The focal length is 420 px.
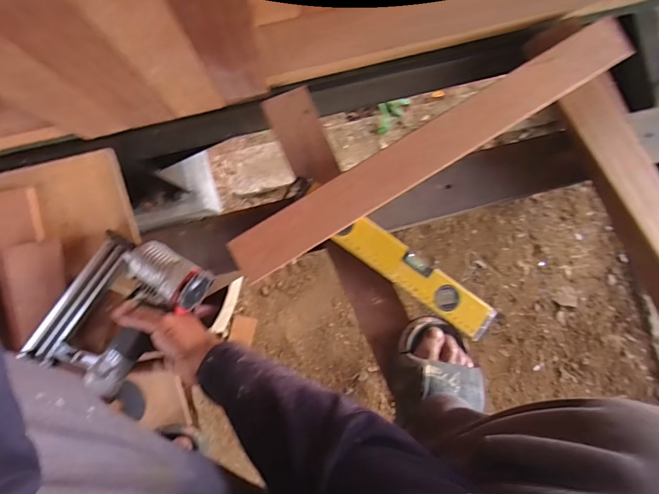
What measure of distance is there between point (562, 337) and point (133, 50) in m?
1.671

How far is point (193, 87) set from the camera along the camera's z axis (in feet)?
1.705

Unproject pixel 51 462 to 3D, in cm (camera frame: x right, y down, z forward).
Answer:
(-17.8, 13.8, 26.9)

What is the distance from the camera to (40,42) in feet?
1.165

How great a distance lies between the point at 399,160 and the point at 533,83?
222mm

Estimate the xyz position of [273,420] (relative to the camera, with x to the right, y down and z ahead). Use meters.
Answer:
(-0.047, 0.143, 0.348)

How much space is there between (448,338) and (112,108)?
1.744 ft

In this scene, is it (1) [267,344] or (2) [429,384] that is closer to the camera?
(2) [429,384]

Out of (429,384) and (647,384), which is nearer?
(429,384)

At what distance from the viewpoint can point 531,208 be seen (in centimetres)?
157.5

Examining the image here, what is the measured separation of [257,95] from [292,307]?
38.73 inches

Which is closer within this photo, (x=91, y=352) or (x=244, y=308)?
(x=91, y=352)

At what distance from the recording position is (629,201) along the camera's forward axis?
24.37 inches

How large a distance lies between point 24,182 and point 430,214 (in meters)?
0.582

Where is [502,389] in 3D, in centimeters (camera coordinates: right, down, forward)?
(62.1, 51.3, 152.1)

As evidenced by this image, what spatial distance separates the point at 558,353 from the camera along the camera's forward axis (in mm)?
1567

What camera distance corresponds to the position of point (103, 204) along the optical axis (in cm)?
59.0

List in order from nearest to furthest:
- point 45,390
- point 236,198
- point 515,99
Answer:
point 45,390 → point 515,99 → point 236,198

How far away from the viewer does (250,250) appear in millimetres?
551

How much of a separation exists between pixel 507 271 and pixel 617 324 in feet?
1.548

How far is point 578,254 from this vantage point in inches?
65.34

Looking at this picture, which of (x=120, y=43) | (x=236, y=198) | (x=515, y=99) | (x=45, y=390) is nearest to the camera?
(x=45, y=390)

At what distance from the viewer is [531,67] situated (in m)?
0.591
